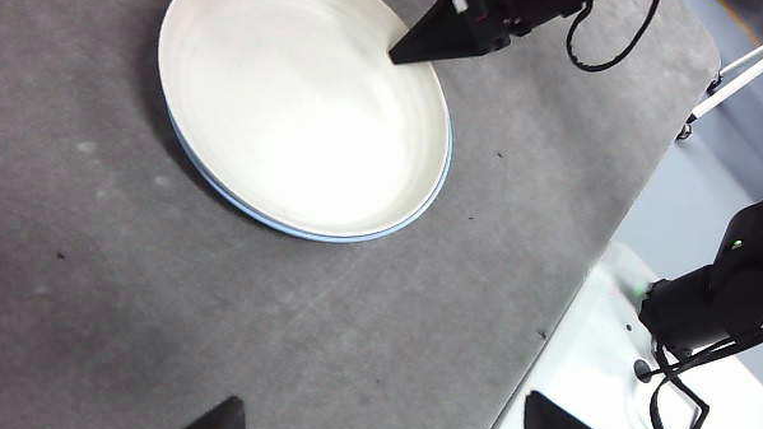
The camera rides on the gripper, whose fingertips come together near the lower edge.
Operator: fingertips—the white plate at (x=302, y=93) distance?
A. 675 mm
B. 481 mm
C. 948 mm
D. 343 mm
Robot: D. 343 mm
